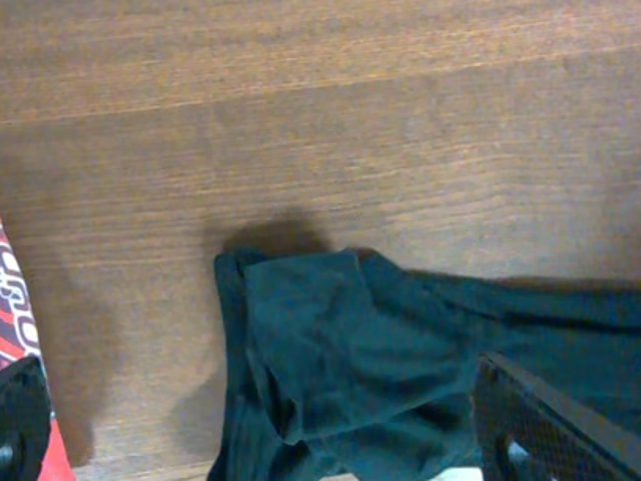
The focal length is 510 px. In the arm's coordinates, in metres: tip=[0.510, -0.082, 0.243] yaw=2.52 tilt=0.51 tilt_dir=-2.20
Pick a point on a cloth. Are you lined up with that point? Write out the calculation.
Cloth: at (358, 335)
Spot straight below the gripper: (259, 277)
Gap right in the picture ≈ 0.061 m
Gap up in the picture ≈ -0.036 m
Picture right, in the arm's axes = (cos(yaw), sin(yaw)) = (cos(2.52), sin(2.52)) = (-0.813, 0.582)
Picture up, in the arm's axes = (-sin(yaw), cos(yaw)) = (-0.582, -0.813)
Move = gap right × picture right + gap up × picture up = 0.061 × (-0.813, 0.582) + (-0.036) × (-0.582, -0.813) = (-0.029, 0.065) m
Goal = tip + move = (0.510, -0.082) + (-0.029, 0.065) = (0.481, -0.017) m
Distance to move = √((-0.029)² + 0.065²) = 0.071 m
Lined up (within 0.02 m)? 0.071 ≥ 0.02, so no
